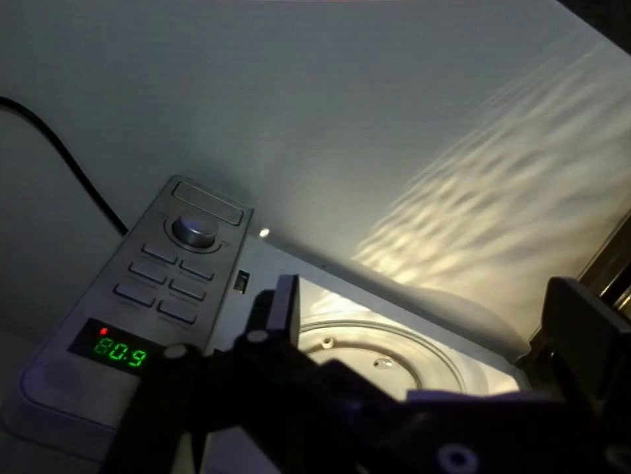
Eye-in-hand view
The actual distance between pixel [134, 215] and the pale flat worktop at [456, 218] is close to 316 millimeters.
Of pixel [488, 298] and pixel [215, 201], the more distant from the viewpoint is pixel [488, 298].
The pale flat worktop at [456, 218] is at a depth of 435 millimeters.
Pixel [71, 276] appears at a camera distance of 495 millimeters.
